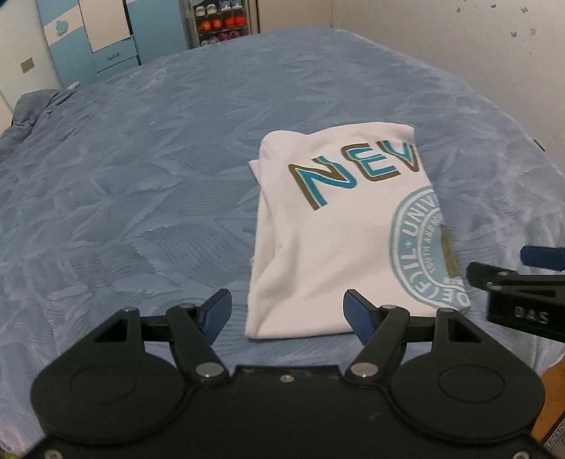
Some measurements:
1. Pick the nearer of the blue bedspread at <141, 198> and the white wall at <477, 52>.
It looks like the blue bedspread is nearer.
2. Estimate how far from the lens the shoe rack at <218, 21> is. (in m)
It's about 1.704 metres away.
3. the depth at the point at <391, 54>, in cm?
64.4 centimetres.
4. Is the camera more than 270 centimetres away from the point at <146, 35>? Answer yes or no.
No
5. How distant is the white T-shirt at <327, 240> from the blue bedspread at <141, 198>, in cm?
Roughly 25.5 centimetres in a straight line.
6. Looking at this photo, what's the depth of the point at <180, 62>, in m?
About 0.811 metres.
